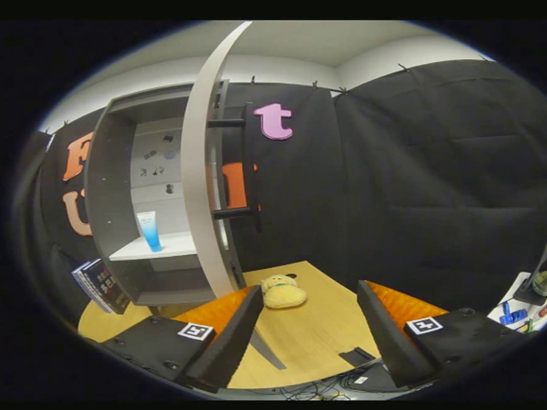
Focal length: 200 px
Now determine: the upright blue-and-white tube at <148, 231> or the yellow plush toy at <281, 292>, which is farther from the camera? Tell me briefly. the yellow plush toy
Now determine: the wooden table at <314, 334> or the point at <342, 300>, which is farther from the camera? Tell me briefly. the point at <342, 300>
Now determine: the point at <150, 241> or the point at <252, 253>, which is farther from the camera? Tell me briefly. the point at <252, 253>
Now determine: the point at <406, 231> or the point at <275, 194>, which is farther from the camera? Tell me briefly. the point at <275, 194>
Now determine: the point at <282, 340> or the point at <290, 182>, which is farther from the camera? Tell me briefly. the point at <290, 182>
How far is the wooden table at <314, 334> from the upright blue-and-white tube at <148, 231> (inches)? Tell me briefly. Best guess: 24.1 in.
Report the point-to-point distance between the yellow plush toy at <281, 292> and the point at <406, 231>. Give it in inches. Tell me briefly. Approximately 29.1 in.
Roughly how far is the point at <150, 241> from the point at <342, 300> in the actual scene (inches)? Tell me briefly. About 28.3 in apart.
